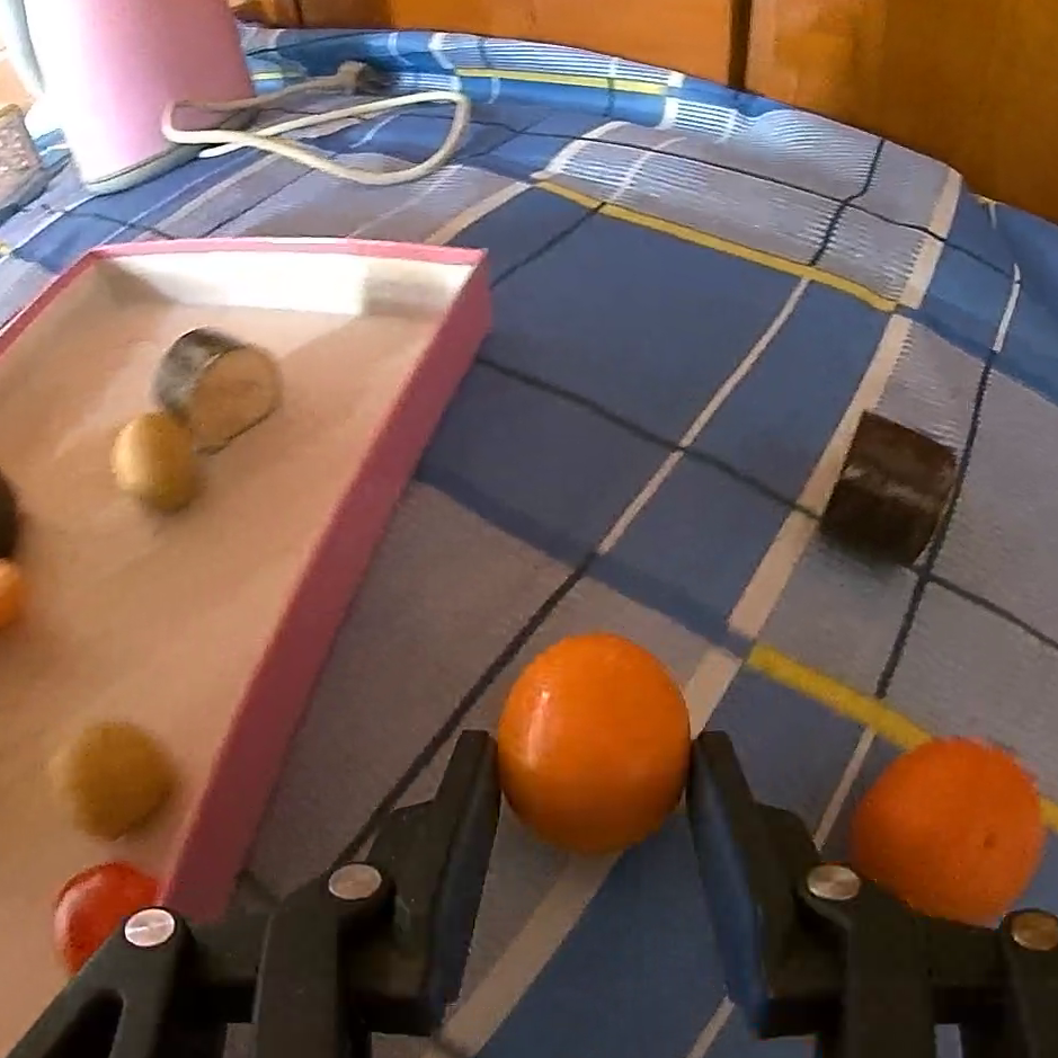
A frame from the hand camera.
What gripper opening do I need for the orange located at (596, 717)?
~32 mm

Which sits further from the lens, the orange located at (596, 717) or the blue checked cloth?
The blue checked cloth

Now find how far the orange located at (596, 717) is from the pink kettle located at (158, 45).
~476 mm

